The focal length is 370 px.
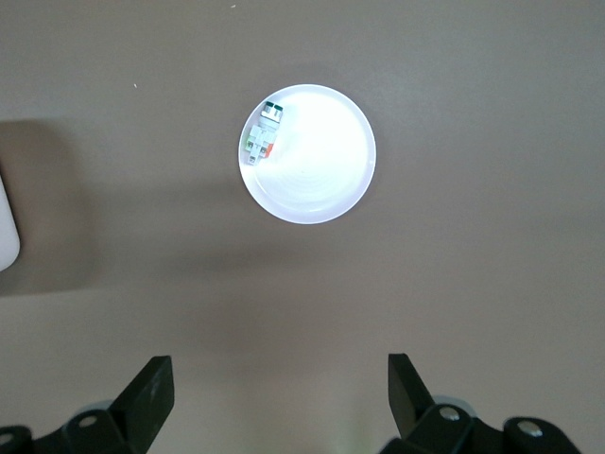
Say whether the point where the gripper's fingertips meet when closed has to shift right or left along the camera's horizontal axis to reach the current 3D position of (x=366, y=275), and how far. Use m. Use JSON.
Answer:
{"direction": "right", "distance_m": 0.103}

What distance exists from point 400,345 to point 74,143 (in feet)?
1.871

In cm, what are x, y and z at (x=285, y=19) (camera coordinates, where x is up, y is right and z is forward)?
(27.0, -2.4, 47.0)

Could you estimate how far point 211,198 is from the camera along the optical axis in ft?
1.732

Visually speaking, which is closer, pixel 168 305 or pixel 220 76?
pixel 220 76

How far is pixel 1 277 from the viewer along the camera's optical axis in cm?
56.7

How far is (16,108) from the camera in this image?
50.6 cm

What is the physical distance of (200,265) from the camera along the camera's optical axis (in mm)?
552

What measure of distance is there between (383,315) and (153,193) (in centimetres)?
38.8

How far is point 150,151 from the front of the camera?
51.5cm

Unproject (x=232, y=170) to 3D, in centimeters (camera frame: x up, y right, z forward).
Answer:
(8.2, -10.3, 51.8)

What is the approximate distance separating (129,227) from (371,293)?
0.376 metres

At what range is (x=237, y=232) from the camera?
0.539 m

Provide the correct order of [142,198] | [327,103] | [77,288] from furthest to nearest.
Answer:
[77,288] > [142,198] > [327,103]

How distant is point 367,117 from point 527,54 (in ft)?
0.717

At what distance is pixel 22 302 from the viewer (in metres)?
0.576

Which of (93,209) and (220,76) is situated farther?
(93,209)

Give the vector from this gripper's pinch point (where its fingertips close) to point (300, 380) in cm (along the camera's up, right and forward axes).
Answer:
(-18.9, 0.3, 43.2)

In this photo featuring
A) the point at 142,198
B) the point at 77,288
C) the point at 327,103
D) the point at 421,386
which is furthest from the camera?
the point at 77,288

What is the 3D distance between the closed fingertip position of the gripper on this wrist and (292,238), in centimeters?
37.8

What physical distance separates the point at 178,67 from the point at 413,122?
0.325 m

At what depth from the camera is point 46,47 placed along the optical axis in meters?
0.486

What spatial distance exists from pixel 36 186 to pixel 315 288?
0.437m

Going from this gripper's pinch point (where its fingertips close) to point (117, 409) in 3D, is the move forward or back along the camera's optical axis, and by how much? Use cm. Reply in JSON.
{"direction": "back", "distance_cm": 4.9}

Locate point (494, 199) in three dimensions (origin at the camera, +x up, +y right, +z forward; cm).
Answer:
(4.2, 26.9, 51.5)

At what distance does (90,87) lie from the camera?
49.6 centimetres

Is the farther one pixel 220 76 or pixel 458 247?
pixel 458 247
